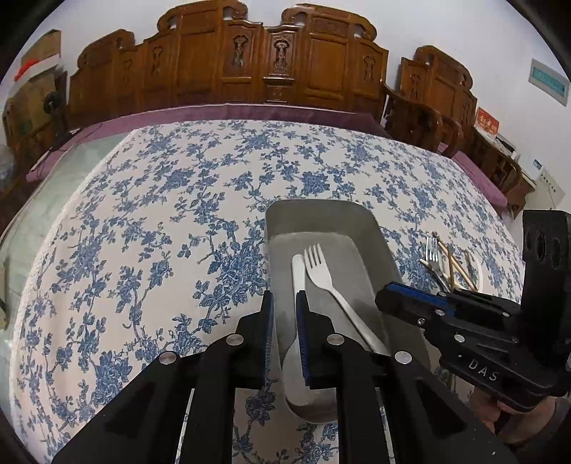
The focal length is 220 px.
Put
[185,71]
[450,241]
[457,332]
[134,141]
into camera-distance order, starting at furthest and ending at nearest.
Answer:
[185,71] > [134,141] > [450,241] > [457,332]

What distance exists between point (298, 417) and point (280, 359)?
58 mm

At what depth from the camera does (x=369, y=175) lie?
0.40 meters

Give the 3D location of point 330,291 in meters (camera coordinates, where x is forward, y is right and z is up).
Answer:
(0.223, 0.047, -0.051)

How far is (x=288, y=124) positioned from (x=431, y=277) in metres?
0.48

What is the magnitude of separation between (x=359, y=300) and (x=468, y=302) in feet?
0.39

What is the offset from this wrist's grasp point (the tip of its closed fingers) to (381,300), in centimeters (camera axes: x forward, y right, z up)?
(1.5, 7.0, -0.7)

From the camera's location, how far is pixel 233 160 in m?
0.37

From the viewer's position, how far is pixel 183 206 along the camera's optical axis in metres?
0.29

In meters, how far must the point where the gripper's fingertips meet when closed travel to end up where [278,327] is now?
0.08

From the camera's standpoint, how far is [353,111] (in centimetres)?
102.7

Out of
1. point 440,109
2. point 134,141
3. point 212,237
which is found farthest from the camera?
point 440,109

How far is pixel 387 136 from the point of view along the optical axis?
86.5 centimetres

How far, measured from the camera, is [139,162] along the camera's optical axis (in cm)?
35.6

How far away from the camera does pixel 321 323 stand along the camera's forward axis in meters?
0.10

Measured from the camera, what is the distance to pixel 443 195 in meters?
0.40

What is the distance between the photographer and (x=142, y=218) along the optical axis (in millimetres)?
264

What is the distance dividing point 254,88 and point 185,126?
2.292 feet

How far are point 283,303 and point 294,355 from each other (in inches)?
2.16

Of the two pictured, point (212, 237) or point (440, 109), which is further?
point (440, 109)

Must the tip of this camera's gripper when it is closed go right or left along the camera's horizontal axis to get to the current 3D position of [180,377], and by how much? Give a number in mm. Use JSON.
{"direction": "left", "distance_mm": 37}

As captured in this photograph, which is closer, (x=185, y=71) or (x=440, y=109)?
(x=185, y=71)

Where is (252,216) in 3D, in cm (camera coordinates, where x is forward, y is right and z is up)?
(28.7, -4.3, 3.5)

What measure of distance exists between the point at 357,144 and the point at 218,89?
88.9cm

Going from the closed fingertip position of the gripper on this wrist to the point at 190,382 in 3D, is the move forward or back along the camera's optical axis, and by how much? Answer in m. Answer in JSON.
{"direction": "back", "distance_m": 0.065}

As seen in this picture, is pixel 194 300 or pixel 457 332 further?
pixel 194 300

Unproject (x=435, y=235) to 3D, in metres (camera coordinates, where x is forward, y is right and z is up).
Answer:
(0.309, 0.253, 0.013)
